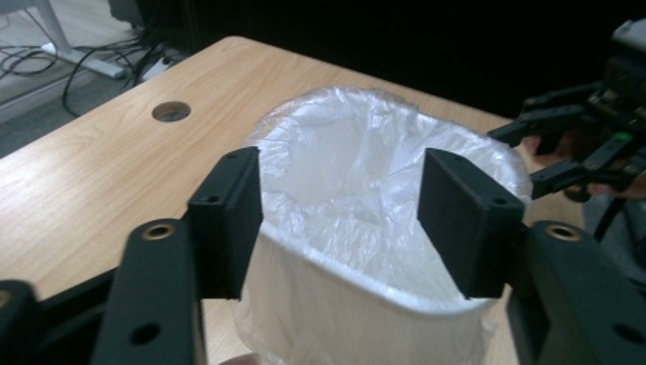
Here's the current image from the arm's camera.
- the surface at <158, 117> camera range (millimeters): 435
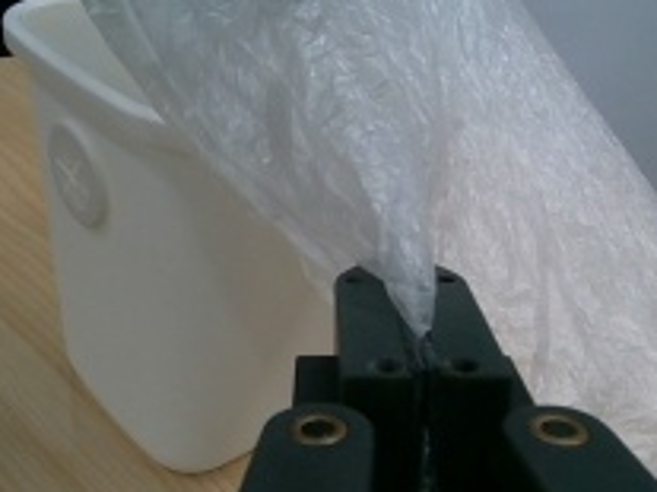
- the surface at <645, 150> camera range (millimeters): 1804
